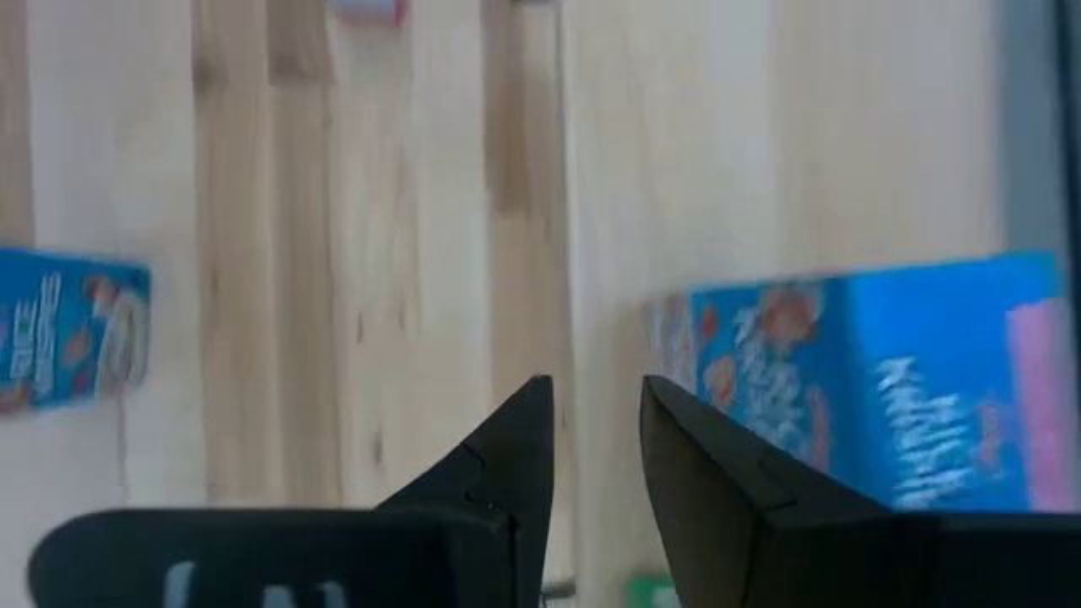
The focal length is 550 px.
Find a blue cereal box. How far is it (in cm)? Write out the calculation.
Location: (73, 298)
Edges: (75, 257), (75, 399)
Apparent size = 399 - 257 = 142 px
Physical size ≈ 6.9 cm
Depth = focal length × physical size / apparent size = 550 × 6.9 / 142 = 26.7 cm
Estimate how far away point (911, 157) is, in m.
0.233
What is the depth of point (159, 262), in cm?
32.5
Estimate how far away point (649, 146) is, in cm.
21.7
